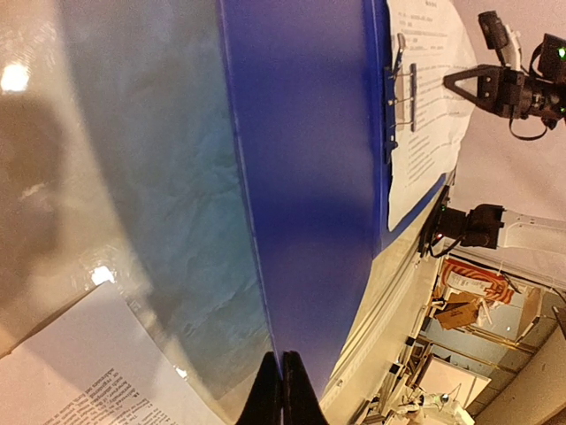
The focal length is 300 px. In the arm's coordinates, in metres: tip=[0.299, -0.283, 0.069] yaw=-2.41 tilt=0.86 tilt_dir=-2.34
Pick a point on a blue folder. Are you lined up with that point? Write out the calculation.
Blue folder: at (305, 62)
Spot straight below the gripper: (170, 281)
Error right in the image ≈ 0.101 m
Error up in the image ≈ 0.104 m
Image right, in the arm's axes = (cos(yaw), sin(yaw)) = (cos(-2.41), sin(-2.41)) = (-0.744, -0.668)
Image up, in the arm's axes = (-sin(yaw), cos(yaw)) = (0.668, -0.744)
Move = error right × image right + error up × image up = 0.101 × (-0.744, -0.668) + 0.104 × (0.668, -0.744) = (-0.006, -0.145) m
Goal = tip + move = (0.299, -0.283) + (-0.006, -0.145) = (0.293, -0.428) m
Distance to move = √((-0.006)² + (-0.145)²) = 0.145 m
Lined up (within 0.02 m)? 0.145 ≥ 0.02, so no
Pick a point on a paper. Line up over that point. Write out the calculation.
Paper: at (93, 369)
Spot straight below the gripper: (170, 281)
Error right in the image ≈ -0.053 m
Error up in the image ≈ -0.028 m
Image right, in the arm's axes = (cos(yaw), sin(yaw)) = (cos(-2.41), sin(-2.41)) = (-0.744, -0.668)
Image up, in the arm's axes = (-sin(yaw), cos(yaw)) = (0.668, -0.744)
Move = error right × image right + error up × image up = -0.053 × (-0.744, -0.668) + (-0.028) × (0.668, -0.744) = (0.021, 0.056) m
Goal = tip + move = (0.299, -0.283) + (0.021, 0.056) = (0.320, -0.227) m
Distance to move = √(0.021² + 0.056²) = 0.060 m
Lined up already (within 0.02 m)? 0.060 ≥ 0.02, so no
